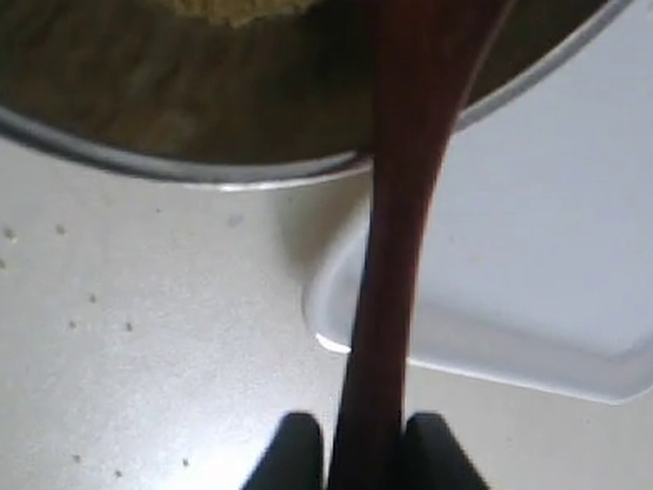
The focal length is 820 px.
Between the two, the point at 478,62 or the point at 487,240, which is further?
the point at 487,240

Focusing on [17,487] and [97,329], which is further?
[17,487]

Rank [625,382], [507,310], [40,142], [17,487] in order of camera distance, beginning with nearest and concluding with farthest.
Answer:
[40,142] < [17,487] < [507,310] < [625,382]

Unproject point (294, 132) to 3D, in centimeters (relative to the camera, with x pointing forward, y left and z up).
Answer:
(11.8, 0.5, 1.6)

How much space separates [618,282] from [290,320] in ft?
0.517

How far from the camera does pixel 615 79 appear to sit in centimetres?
24.5

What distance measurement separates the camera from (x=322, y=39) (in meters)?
0.130

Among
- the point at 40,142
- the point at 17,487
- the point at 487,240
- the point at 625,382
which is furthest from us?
the point at 625,382

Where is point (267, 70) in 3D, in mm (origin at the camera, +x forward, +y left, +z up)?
(124, 9, 26)

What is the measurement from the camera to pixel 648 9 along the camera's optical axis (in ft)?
0.762

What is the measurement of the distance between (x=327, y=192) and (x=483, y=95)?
0.313 feet

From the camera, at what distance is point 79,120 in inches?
3.81

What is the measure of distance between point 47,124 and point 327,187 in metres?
0.127

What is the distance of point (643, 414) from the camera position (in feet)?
1.490

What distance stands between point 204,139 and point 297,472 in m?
0.045

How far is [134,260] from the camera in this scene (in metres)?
0.201

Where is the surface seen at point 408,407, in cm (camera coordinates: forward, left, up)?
(31.4, -3.2, -6.3)

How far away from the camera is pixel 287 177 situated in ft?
0.372

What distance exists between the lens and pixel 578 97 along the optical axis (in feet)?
0.794

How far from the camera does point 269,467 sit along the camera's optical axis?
0.320ft

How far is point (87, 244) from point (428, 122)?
10.9cm

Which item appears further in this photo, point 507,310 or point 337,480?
point 507,310
